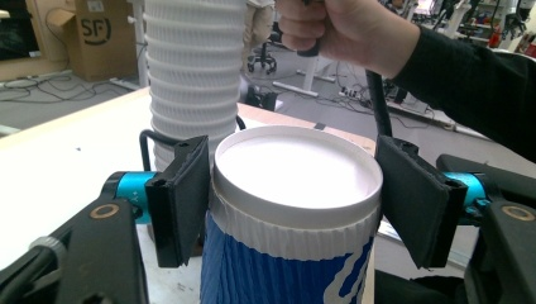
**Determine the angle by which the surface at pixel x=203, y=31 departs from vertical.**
Approximately 3°.

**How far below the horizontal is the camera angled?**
Approximately 30°.

